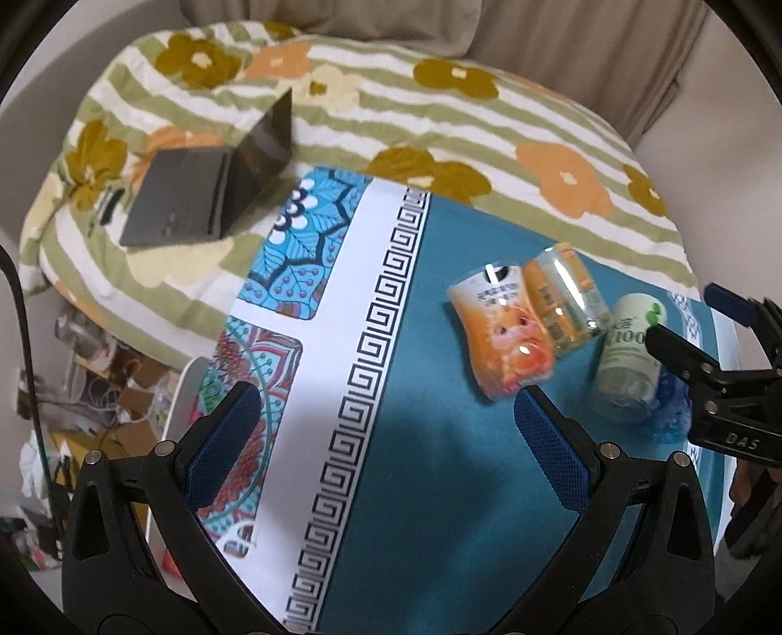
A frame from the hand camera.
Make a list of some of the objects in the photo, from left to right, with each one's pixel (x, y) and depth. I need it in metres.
- cardboard box: [149, 371]; 0.565 m
- gray laptop: [185, 195]; 0.468 m
- orange snack package: [510, 349]; 0.171 m
- green white bottle: [627, 377]; 0.179 m

